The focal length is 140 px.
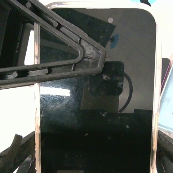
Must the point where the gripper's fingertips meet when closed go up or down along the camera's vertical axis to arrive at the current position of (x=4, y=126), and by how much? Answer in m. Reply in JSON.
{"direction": "down", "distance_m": 0.080}

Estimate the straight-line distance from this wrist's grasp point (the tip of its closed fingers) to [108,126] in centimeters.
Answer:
1.5

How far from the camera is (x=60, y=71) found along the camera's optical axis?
7.8cm

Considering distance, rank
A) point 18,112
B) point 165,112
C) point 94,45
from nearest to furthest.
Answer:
point 94,45
point 165,112
point 18,112

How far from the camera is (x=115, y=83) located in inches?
3.31

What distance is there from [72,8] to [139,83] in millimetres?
60

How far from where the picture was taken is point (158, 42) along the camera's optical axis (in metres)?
0.080

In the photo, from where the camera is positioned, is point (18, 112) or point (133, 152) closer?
point (133, 152)

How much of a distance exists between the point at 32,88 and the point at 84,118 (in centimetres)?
41.1

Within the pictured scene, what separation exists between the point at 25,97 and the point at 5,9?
16.07 inches

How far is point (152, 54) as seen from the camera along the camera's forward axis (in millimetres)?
81

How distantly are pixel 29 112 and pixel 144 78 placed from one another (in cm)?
37.9

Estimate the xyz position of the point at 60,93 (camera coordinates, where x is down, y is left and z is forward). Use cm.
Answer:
(0.4, 1.6, 8.7)

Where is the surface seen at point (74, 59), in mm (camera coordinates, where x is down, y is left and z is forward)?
(-15, 6, 77)

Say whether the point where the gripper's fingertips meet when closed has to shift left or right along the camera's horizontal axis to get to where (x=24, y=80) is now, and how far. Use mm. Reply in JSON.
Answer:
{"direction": "left", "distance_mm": 39}

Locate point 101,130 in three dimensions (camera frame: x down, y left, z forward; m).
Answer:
(0.028, -0.010, 0.087)

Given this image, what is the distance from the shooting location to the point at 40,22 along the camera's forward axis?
7.3 centimetres

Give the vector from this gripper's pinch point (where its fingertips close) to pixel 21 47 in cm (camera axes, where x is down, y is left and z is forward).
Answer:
(-6.4, 5.6, 1.4)

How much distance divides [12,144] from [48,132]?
0.022 m

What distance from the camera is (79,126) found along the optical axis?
0.088 meters

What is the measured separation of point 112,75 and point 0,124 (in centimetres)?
45.0

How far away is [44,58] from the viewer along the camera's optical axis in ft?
0.278

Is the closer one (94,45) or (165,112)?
(94,45)

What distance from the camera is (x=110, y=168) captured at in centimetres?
8.7

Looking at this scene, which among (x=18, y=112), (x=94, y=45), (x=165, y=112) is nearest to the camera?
(x=94, y=45)

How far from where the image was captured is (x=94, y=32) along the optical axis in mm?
83

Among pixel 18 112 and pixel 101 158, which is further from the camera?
pixel 18 112
